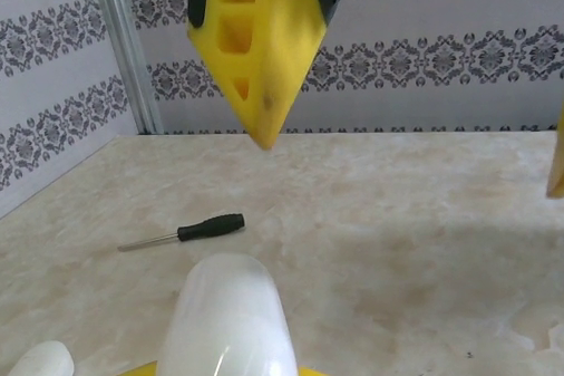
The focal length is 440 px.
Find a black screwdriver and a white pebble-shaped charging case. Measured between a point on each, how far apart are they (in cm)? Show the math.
Black screwdriver: pixel (187, 231), depth ~ 48.1 cm
White pebble-shaped charging case: pixel (226, 349), depth ~ 6.2 cm
Difference in the image plane ~ 4.3 cm
Depth difference = 48.1 - 6.2 = 41.9 cm
Total distance = sqrt(difference in the image plane**2 + depth difference**2) = sqrt(4.3**2 + 41.9**2) = 42.1 cm
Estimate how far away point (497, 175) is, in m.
0.481
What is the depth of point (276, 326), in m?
0.071
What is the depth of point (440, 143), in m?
0.571
